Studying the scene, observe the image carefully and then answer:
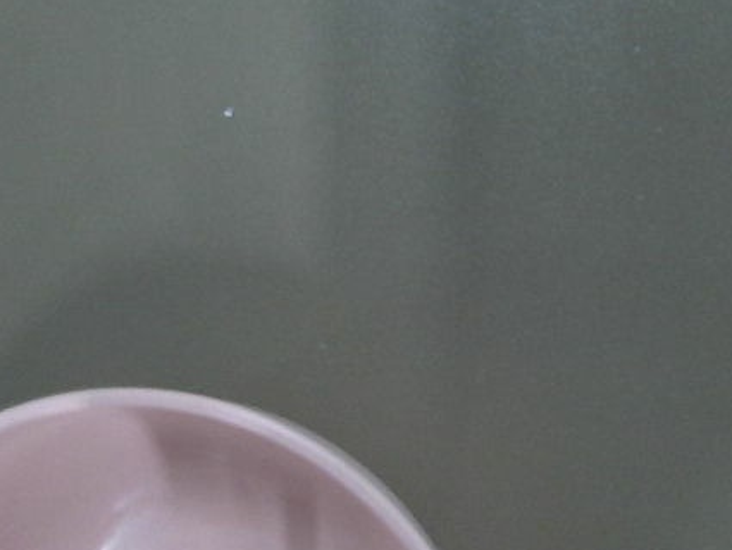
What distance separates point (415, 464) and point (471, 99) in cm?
9.4

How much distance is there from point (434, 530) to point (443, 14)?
0.432 feet

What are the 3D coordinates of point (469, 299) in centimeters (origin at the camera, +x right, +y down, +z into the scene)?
(2.6, 0.6, 20.0)

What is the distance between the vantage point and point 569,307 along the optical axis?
196 millimetres

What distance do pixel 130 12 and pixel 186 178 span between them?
4.7 centimetres

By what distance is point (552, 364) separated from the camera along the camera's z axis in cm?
19.6

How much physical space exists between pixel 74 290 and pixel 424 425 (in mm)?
100

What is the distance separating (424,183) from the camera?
0.20 m

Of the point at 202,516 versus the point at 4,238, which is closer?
the point at 202,516

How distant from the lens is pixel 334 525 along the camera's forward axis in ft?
0.62

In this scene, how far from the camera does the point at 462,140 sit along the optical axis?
0.20 m

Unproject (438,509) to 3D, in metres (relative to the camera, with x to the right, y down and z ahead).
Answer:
(0.018, 0.060, 0.200)

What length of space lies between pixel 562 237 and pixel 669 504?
71 mm

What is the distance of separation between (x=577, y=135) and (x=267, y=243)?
0.08 m

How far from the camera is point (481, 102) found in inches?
7.93

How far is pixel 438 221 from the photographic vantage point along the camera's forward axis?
0.20 meters

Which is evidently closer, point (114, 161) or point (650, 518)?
point (650, 518)

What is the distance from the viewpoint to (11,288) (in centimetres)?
22.1

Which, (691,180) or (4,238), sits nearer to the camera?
(691,180)

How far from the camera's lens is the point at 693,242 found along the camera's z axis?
0.19 metres

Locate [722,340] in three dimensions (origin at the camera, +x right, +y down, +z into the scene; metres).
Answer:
(0.088, 0.016, 0.190)
